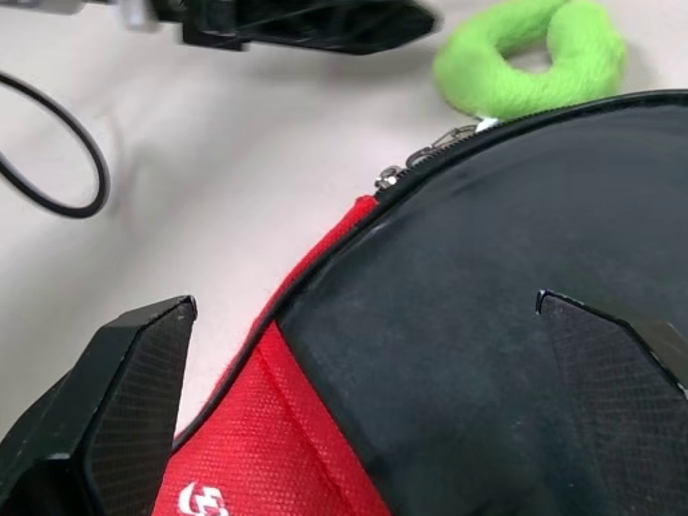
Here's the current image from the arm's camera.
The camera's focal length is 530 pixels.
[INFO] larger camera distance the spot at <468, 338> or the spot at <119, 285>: spot at <119, 285>
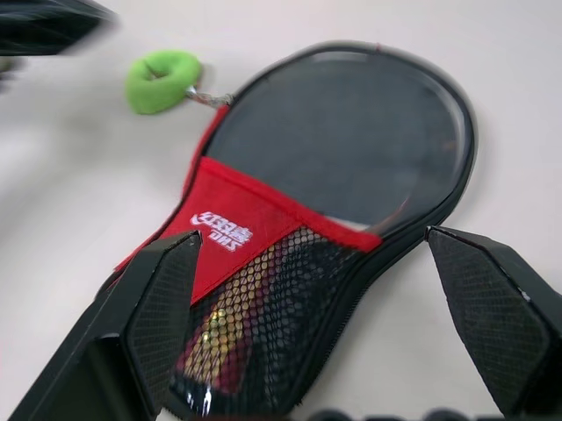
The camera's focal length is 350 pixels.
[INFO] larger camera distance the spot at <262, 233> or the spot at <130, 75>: spot at <130, 75>
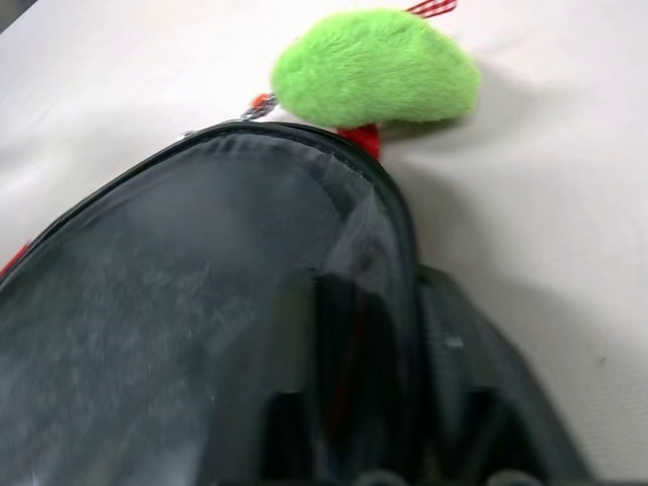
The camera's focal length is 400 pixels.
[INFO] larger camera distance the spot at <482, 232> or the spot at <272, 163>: spot at <272, 163>
